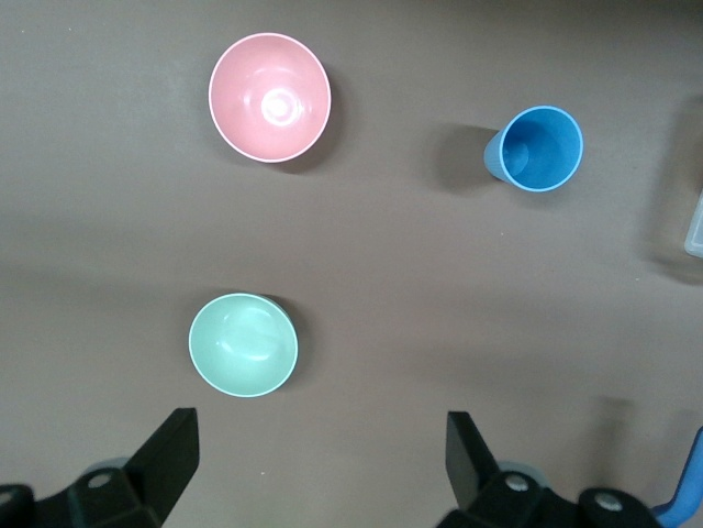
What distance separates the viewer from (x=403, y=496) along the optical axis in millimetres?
610

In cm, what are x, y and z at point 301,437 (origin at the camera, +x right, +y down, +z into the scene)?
(-7.5, 24.2, 59.8)

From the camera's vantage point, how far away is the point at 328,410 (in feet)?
1.935

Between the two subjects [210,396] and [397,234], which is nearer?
[397,234]

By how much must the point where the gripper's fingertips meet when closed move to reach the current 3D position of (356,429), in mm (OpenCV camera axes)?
(14, 169, 430)

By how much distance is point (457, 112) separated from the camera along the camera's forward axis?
515mm

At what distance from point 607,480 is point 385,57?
2.116ft

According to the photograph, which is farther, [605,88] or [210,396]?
[210,396]

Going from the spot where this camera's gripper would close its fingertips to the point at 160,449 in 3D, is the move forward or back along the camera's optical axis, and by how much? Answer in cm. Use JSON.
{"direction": "back", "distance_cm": 4.2}

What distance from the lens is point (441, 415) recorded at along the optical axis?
1.921ft

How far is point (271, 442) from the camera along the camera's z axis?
0.602 metres

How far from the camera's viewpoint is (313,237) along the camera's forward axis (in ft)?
1.796

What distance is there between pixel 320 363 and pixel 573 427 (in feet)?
1.186

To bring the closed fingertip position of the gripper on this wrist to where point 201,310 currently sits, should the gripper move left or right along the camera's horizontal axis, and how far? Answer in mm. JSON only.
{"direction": "left", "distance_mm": 179}

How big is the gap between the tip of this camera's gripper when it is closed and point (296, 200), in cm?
40.7

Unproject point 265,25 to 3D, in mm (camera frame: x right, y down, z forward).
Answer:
(-106, -286, 503)

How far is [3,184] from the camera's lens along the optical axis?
545 mm

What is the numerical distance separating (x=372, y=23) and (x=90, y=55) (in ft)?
1.135

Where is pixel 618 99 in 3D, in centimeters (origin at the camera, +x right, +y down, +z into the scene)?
(31.9, -20.0, 50.7)

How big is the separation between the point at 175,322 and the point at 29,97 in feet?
1.094

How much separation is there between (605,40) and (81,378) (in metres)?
0.806

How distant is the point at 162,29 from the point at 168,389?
18.39 inches

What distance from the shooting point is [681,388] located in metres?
0.569

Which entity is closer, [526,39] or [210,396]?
[526,39]

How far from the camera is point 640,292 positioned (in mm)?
548
